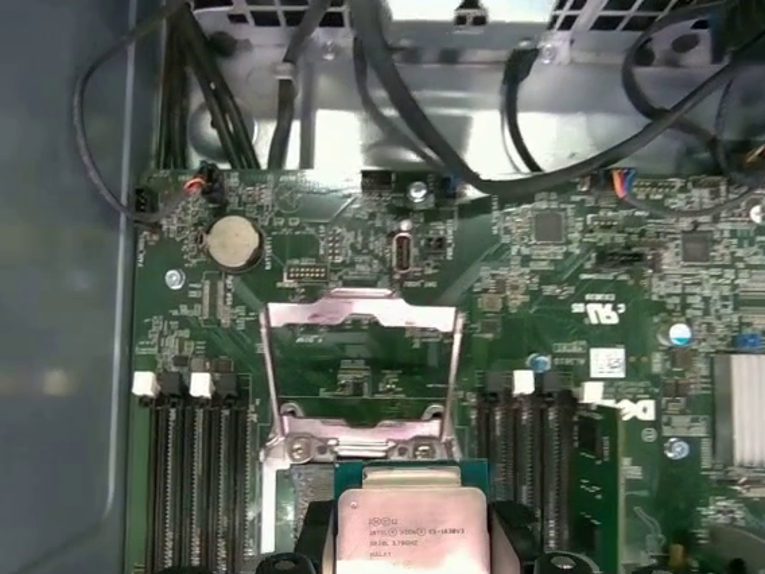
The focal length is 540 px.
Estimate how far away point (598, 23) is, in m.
0.215
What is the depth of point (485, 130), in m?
0.225
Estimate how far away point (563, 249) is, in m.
0.209
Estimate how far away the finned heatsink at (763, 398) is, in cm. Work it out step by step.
Actual size ≈ 4.1 cm
Endpoints: (763, 355), (763, 466)
Apparent size = 466 - 355 = 111 px
Distance = focal length × actual size / apparent size = 540 × 4.1 / 111 = 19.9 cm
